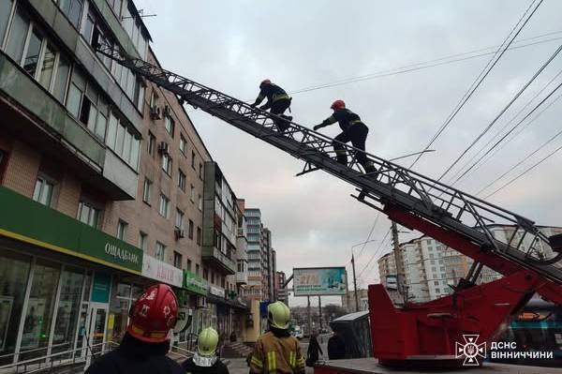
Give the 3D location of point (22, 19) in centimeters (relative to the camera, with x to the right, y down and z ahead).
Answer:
(-666, -433, 897)

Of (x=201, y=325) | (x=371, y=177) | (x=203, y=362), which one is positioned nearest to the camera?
(x=203, y=362)

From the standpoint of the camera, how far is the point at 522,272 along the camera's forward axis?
578 centimetres

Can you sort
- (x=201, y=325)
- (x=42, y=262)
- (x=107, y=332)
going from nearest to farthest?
(x=42, y=262), (x=107, y=332), (x=201, y=325)

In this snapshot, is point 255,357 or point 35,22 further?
point 35,22

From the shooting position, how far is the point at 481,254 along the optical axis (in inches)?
254

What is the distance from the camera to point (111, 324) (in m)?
13.7

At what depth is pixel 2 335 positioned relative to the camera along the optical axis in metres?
8.60

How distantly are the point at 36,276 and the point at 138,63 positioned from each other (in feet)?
32.8

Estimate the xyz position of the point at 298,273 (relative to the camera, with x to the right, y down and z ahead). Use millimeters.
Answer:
(1900, 9449, 38094)

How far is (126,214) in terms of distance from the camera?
51.3ft

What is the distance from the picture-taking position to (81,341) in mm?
11867

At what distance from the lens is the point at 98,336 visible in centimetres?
1293

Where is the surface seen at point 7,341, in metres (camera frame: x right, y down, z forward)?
(-6.90, 3.89, 8.75)

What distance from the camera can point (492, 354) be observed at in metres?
8.57

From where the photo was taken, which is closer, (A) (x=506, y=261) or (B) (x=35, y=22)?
(A) (x=506, y=261)

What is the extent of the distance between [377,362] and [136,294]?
12.6 metres

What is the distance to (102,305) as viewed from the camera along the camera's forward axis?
13.2 metres

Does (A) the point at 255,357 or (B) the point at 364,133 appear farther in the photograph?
(B) the point at 364,133

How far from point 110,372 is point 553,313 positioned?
14.3 metres

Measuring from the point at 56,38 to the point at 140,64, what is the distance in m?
6.04

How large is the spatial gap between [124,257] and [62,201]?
308cm

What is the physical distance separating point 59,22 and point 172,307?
11.5m
